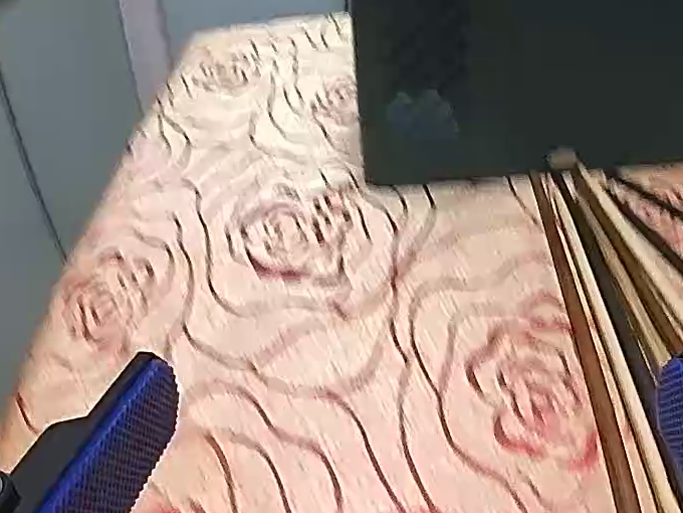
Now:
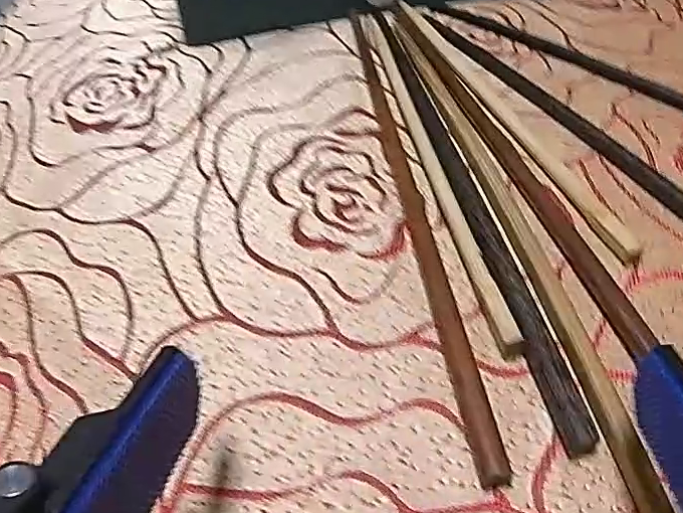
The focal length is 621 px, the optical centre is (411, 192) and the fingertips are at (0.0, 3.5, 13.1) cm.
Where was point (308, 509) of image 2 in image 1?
out of view
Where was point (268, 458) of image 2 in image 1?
out of view
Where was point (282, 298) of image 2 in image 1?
[487, 499]
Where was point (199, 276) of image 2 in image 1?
[406, 466]
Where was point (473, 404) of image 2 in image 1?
out of view
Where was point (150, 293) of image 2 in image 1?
[357, 478]
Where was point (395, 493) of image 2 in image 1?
out of view
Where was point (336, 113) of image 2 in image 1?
[528, 297]
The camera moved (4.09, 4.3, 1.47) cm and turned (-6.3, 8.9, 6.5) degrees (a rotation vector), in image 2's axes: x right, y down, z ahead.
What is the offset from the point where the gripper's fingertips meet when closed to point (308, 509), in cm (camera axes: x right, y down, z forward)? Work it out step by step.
Match in image 1: out of view, so can't triangulate
Depth: about 12.1 cm
Right of the camera: about -2.2 cm
Down from the camera: about 6.9 cm
From the fingertips = (right, down, depth) - fingertips = (-2.2, 6.9, 12.1) - (0.0, 3.5, 13.1) = (-2.2, 3.4, -1.0) cm
Between the fingers? no
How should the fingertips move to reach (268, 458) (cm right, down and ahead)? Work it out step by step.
Match in image 1: out of view, so can't triangulate
Depth: about 13.1 cm
Right of the camera: about -3.3 cm
Down from the camera: about 6.1 cm
From the fingertips = (right, down, depth) - fingertips = (-3.3, 6.1, 13.1) - (0.0, 3.5, 13.1) = (-3.3, 2.6, 0.0) cm
Between the fingers? no
